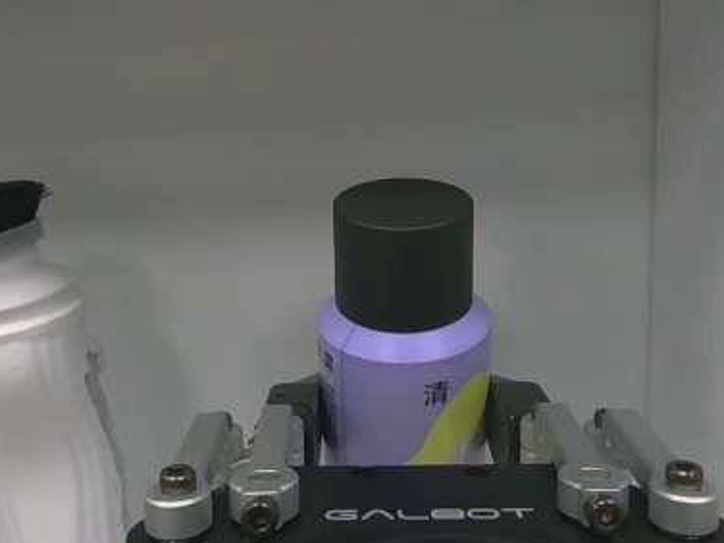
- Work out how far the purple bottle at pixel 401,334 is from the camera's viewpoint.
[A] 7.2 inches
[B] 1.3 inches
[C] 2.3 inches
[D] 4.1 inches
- A
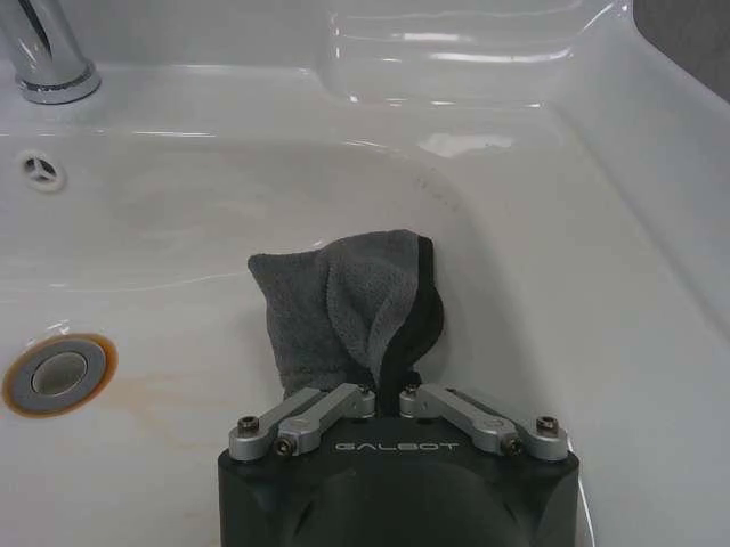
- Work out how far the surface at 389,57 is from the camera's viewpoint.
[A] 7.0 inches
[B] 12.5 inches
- B
